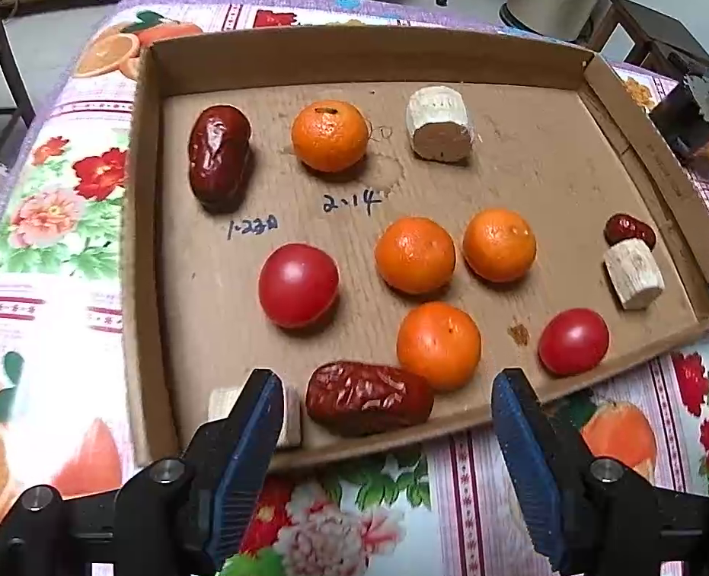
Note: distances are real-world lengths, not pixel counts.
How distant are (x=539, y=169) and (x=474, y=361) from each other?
14.1cm

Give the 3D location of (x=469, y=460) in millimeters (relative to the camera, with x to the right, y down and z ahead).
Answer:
(46, 72, 181)

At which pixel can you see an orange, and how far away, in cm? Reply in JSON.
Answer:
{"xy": [439, 346], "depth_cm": 17.1}

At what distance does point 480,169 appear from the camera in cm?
24.4

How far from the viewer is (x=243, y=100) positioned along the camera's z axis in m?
0.239

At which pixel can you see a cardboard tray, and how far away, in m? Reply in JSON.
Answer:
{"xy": [365, 46], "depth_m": 0.242}

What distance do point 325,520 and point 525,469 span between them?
10.1cm

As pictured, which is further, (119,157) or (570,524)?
(119,157)

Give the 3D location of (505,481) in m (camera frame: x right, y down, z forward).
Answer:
(0.062, 0.083, 0.179)

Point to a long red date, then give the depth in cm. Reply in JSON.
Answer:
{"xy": [368, 397], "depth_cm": 15.6}

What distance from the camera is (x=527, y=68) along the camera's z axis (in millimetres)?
278

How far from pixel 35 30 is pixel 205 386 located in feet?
6.409

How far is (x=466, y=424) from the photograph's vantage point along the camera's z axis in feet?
0.511

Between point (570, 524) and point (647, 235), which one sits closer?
point (570, 524)

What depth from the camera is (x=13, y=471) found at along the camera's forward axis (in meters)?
0.139

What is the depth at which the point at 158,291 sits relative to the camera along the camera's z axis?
0.187m

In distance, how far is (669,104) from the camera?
284mm

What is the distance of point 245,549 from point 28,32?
202.5cm

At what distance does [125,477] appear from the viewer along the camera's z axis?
6.02 inches

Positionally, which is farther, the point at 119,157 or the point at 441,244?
the point at 119,157
